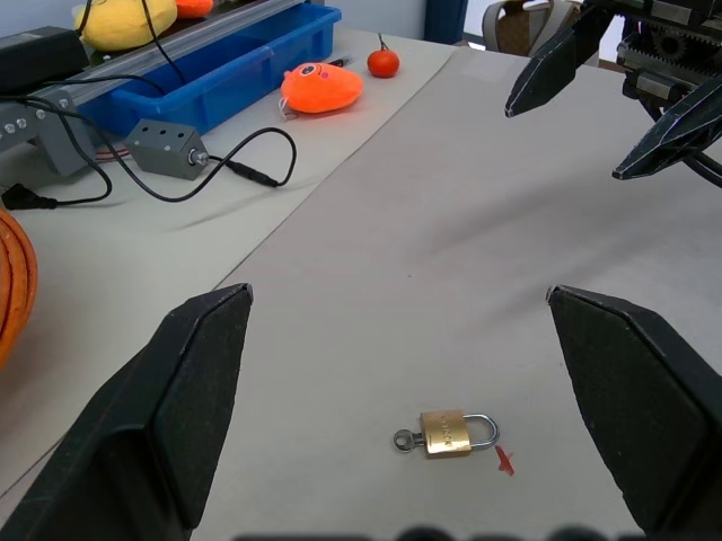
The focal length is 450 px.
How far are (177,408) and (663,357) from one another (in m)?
0.07

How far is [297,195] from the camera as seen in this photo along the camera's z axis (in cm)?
40.3

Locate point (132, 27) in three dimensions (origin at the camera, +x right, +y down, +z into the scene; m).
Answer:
(-0.228, -0.247, 0.441)

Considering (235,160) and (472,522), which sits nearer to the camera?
(472,522)

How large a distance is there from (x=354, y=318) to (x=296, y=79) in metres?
0.33

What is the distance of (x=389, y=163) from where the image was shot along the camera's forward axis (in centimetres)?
44.3

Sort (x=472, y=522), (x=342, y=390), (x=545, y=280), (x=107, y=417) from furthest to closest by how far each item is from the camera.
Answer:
(x=545, y=280), (x=342, y=390), (x=472, y=522), (x=107, y=417)

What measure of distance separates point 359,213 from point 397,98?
0.818 feet

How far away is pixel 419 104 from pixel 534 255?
289 mm

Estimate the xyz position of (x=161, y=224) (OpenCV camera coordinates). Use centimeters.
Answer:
(-16.6, -4.0, 37.3)

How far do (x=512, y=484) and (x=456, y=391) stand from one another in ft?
0.18

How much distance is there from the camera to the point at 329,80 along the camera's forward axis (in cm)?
50.4

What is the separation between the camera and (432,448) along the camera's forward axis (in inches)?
8.93

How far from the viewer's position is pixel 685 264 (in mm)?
328

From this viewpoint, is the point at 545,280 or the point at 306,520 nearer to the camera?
the point at 306,520

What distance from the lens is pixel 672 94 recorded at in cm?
21.3

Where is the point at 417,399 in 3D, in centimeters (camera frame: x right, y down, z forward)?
(3.3, 7.2, 25.3)

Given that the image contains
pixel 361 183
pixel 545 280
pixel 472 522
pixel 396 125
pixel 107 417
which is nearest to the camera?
pixel 107 417

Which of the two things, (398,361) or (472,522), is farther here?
(398,361)

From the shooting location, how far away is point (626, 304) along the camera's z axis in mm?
81

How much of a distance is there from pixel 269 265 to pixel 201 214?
0.309 ft

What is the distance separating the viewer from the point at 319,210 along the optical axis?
387mm

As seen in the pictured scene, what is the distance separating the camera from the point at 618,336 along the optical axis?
7.7 cm
